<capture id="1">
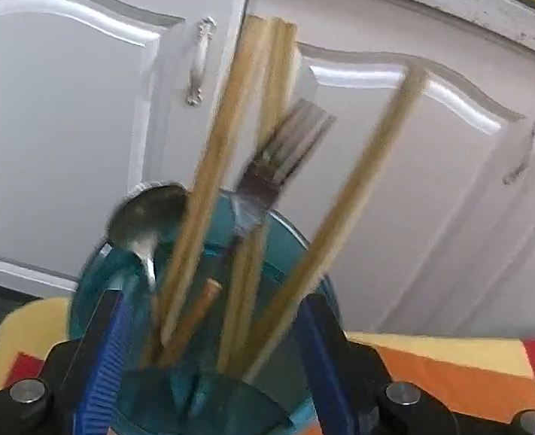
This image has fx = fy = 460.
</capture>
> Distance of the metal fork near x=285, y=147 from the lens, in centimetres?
20.6 centimetres.
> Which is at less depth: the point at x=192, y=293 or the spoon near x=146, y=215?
The spoon near x=146, y=215.
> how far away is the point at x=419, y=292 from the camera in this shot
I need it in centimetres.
75.6 centimetres.
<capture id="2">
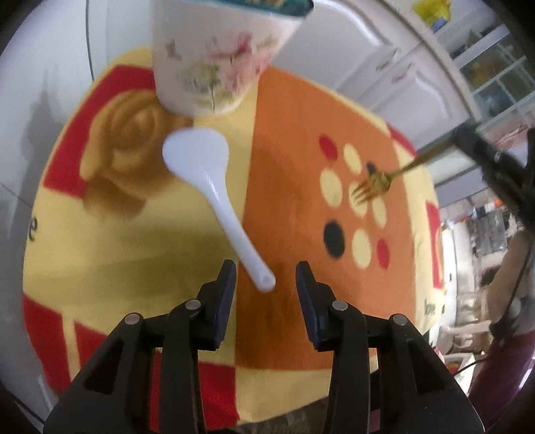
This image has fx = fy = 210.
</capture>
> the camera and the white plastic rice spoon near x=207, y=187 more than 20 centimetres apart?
No.
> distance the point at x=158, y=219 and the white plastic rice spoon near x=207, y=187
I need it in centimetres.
4.4 centimetres.
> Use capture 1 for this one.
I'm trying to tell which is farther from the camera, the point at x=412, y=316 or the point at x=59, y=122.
The point at x=412, y=316.
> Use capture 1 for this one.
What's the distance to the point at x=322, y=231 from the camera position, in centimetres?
21.2 centimetres.
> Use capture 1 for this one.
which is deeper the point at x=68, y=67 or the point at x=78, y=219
The point at x=78, y=219.
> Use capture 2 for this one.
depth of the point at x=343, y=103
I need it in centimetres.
27.4 centimetres.
